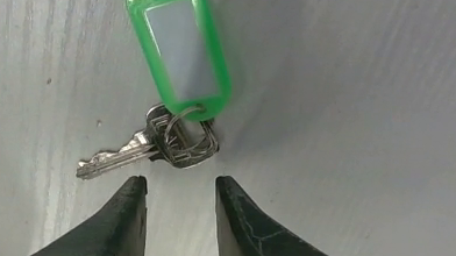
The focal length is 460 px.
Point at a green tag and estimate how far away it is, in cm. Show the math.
Location: (168, 6)
Opposite edges: (144, 53), (214, 27)
Size in pixels = √((214 - 144)² + (53 - 27)²) = 75 px
Actual size ≈ 2.2 cm
Depth = focal length × actual size / size in pixels = 460 × 2.2 / 75 = 13.5 cm
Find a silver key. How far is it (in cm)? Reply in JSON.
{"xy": [165, 140], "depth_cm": 14.9}
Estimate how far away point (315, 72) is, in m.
0.135
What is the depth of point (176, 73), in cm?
13.8
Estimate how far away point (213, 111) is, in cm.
14.1
